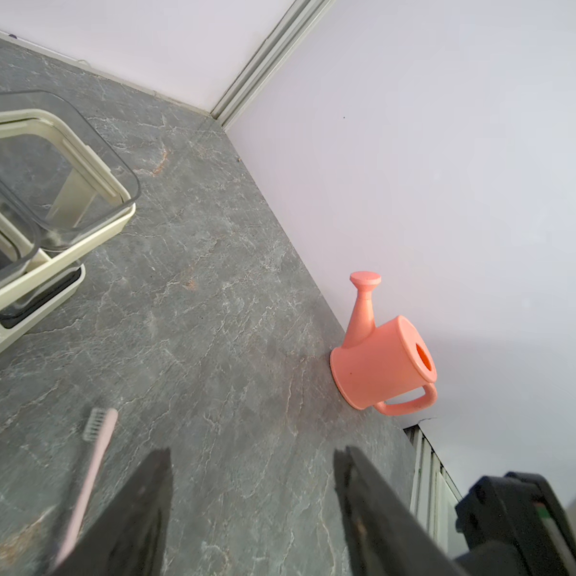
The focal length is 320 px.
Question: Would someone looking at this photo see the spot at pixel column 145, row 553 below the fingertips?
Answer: yes

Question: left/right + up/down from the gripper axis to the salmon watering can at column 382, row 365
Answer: 18.5 cm to the right, 20.8 cm down

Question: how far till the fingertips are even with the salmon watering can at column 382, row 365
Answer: 28.9 cm

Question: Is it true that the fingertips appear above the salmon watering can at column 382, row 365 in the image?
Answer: no

